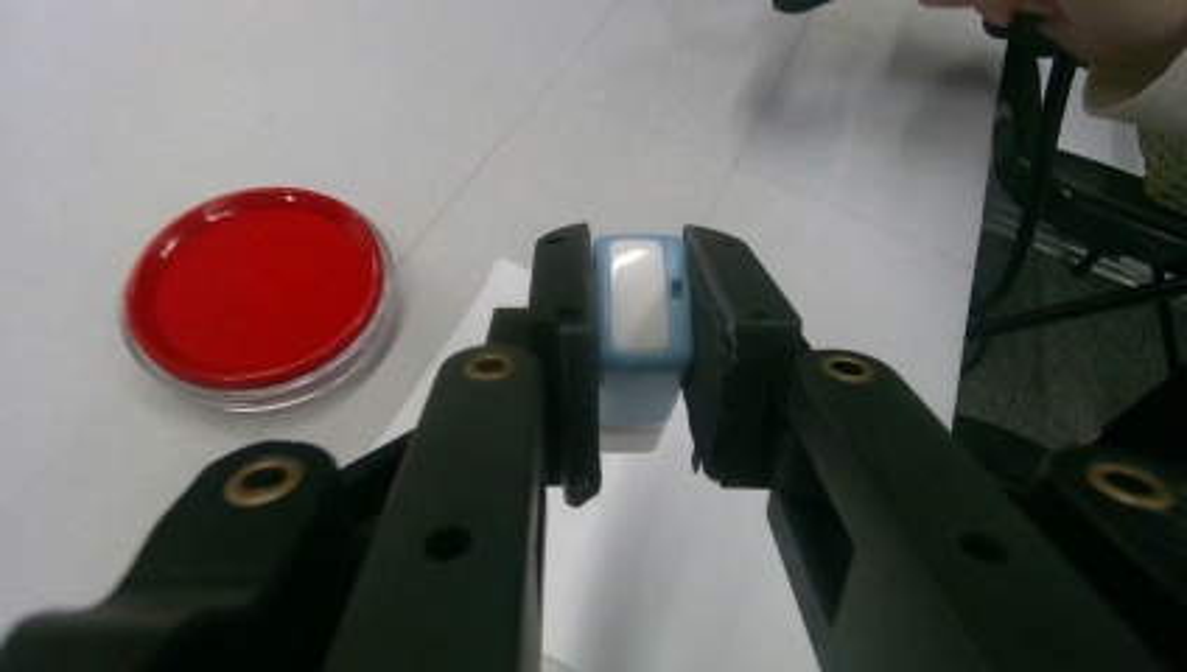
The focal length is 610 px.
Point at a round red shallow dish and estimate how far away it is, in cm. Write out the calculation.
Location: (258, 284)
Edges: (127, 289), (384, 289)
Size in pixels = 384 - 127 = 257 px
Real size: about 7.5 cm
Distance = focal length * real size / size in pixels = 610 * 7.5 / 257 = 17.8 cm
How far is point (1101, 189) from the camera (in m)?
0.64
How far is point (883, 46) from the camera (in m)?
0.33
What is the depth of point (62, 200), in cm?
21.3
